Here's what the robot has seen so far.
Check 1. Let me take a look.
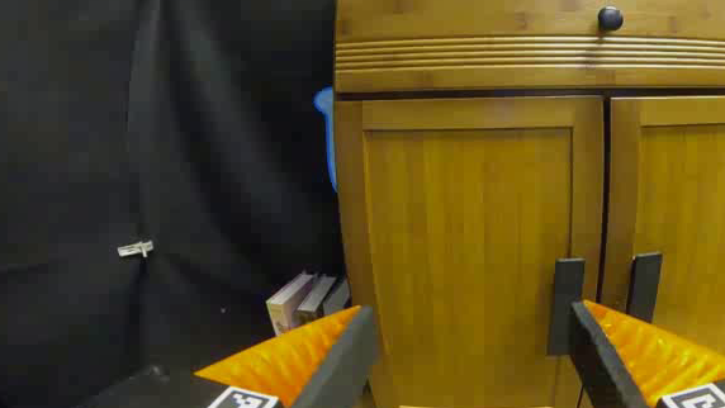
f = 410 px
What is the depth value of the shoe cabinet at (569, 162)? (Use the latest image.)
36.6 cm
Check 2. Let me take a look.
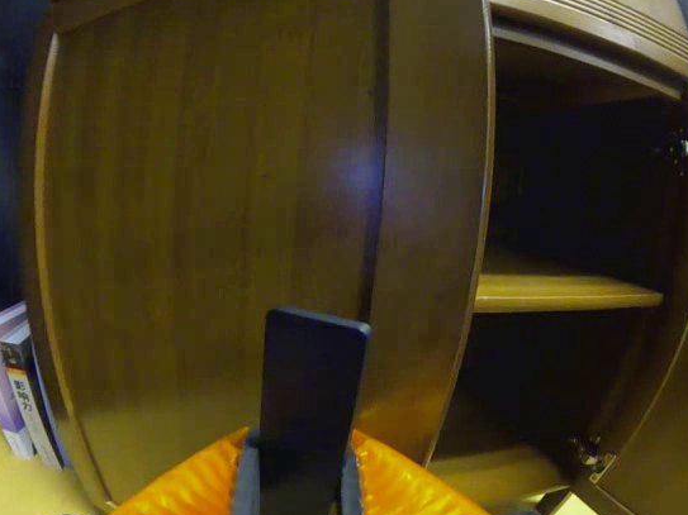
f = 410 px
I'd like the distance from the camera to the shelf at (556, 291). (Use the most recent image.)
29.9 cm
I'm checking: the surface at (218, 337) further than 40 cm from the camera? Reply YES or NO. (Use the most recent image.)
NO
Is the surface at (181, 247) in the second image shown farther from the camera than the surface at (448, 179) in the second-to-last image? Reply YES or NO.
NO
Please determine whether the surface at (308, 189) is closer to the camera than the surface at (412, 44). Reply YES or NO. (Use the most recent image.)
NO
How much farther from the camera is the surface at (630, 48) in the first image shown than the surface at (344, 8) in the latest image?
17.2 cm
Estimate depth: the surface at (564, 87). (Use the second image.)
36.8 cm
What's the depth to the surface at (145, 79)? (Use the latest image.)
16.3 cm
